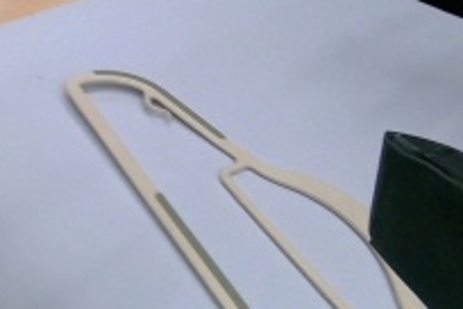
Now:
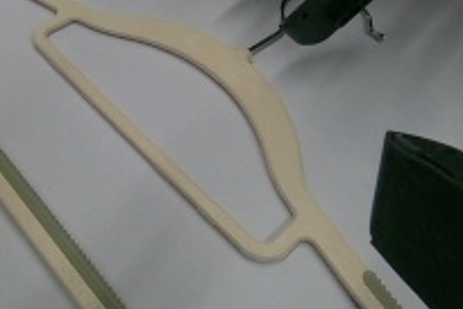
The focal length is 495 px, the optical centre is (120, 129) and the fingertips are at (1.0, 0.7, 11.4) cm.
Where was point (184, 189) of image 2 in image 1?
[337, 305]
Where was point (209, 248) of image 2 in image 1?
out of view
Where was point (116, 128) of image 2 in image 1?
[285, 252]
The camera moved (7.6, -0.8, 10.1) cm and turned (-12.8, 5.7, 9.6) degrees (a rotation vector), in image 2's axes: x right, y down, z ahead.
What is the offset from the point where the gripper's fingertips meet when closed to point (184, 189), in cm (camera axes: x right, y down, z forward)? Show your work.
Match in image 1: (337, 305)
Lens distortion: small
Without the rotation = (337, 305) rotated by (12.8, -5.7, -9.6) degrees = (288, 153)
Shift in x = 288 - 184 = 104 px
Pixels from centre = 288 - 120 = 168 px
Depth = (focal length × move right - pixels from centre × move ahead) / shift = (495 × 7.6 - 168 × 10.1) / 104 = (3762 - 1696.8) / 104 = 2065.2 / 104 = 19.9 cm
Right of the camera = (x - centre x) × depth / focal length = (184 - 120) × 19.9 / 495 = 2.6 cm
Down from the camera = (y - centre y) × depth / focal length = (189 - 129) × 19.9 / 495 = 2.4 cm
From the fingertips = (right, down, depth) - fingertips = (2.6, 2.4, 19.9) - (1.0, 0.7, 11.4) = (1.6, 1.7, 8.5) cm
Between the fingers? no
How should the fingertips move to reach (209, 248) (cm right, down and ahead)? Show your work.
Match in image 1: out of view, so can't triangulate
Estimated depth ≈ 17.9 cm
Right of the camera = (x - centre x) × depth / focal length = (209 - 120) × 17.9 / 495 = 3.2 cm
Down from the camera = (y - centre y) × depth / focal length = (248 - 129) × 17.9 / 495 = 4.3 cm
From the fingertips = (right, down, depth) - fingertips = (3.2, 4.3, 17.9) - (1.0, 0.7, 11.4) = (2.2, 3.6, 6.5) cm
Between the fingers? no
